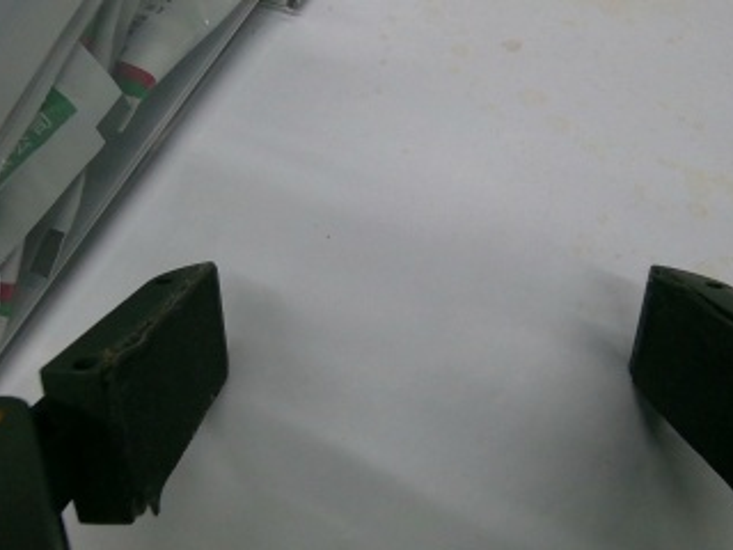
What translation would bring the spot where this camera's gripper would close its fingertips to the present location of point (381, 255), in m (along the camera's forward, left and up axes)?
(0.001, 0.010, 0.011)

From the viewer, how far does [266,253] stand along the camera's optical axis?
0.114m

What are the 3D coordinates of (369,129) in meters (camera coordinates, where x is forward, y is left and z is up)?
(0.130, -0.001, 0.038)

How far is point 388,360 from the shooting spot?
10.2 cm

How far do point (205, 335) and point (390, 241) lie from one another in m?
0.048

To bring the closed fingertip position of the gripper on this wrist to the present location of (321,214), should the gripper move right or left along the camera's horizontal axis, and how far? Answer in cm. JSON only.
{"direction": "left", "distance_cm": 2.4}

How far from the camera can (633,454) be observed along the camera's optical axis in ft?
0.305

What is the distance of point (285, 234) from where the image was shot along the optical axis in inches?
4.58

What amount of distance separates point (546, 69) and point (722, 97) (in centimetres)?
4.9

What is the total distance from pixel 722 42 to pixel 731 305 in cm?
11.5

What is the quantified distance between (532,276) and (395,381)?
1.54 inches

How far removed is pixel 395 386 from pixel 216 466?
0.121ft

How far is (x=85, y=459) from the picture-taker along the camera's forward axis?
0.208 feet

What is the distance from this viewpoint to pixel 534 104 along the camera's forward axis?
0.133m

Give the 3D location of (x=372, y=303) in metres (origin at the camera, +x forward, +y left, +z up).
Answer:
(0.108, -0.001, -0.006)

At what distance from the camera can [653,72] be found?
13.7 centimetres

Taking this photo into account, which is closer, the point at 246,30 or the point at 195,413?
the point at 195,413

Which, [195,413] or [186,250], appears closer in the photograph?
[195,413]

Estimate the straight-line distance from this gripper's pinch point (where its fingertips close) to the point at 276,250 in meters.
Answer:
0.036

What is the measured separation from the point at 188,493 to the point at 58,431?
0.037m

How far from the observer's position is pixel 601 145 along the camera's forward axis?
0.126m

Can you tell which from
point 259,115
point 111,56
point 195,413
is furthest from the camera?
point 259,115

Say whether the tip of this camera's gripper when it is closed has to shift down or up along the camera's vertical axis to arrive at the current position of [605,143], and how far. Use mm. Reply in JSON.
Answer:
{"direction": "up", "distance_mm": 41}

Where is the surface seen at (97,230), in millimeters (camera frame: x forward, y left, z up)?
(118, 62, 10)

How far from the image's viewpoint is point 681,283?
79 mm

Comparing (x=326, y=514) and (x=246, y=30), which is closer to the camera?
(x=326, y=514)

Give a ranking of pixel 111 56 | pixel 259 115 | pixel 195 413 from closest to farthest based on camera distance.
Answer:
pixel 195 413 < pixel 111 56 < pixel 259 115
